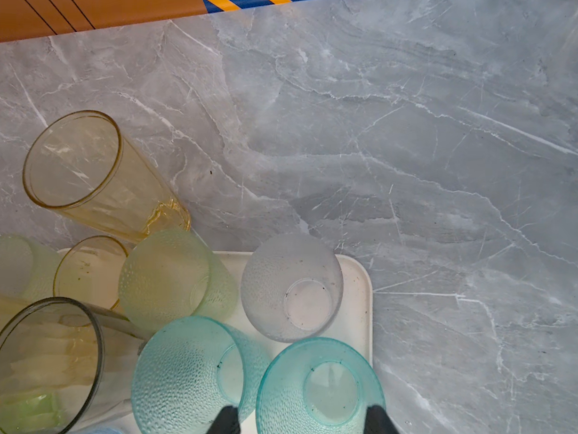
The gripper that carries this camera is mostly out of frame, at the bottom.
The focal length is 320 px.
| end effector lateral offset to the dimpled teal tumbler located at x=319, y=390 | right: 0.4 in |
| the dimpled teal tumbler located at x=319, y=390 depth | 7.9 in |
